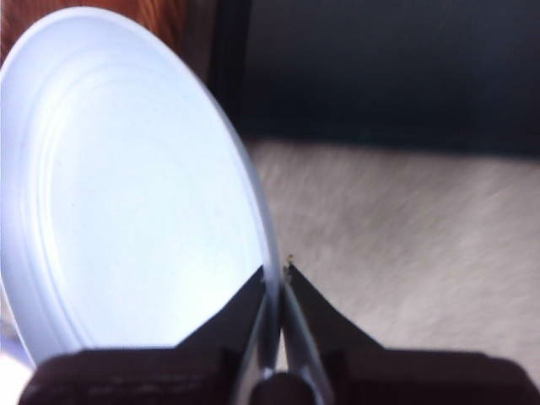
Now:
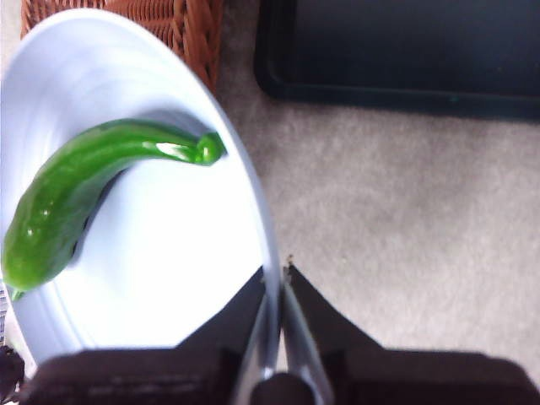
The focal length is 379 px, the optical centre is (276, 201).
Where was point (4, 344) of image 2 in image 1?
out of view
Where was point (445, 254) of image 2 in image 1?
[367, 262]
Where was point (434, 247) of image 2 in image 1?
[358, 256]
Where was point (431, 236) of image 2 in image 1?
[355, 247]
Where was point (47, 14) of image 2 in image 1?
hidden
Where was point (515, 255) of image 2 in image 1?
[420, 260]
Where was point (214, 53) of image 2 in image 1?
hidden
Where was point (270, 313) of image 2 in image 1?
on the gripper
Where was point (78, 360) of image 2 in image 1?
on the gripper
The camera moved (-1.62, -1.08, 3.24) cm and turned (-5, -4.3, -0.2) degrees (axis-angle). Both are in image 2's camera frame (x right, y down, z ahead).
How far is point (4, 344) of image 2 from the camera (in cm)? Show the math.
Same point in image 1: out of view, so can't triangulate
Estimated depth ≈ 49.7 cm
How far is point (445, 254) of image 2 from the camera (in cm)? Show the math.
Same point in image 1: (367, 262)
Lens distortion: small
Without the rotation = (367, 262) rotated by (5, 4.3, 0.2) degrees = (396, 230)
Disparity in x = 396 - 445 = -49 px
Pixels from centre = 396 - 276 = 120 px
Depth = (focal length · move right - pixels from centre · move ahead) / disparity = (379 · (-1.62) - 120 · 3.24) / (-49) = (-613.98 - 388.8) / (-49) = -1002.78 / (-49) = 20.5 cm
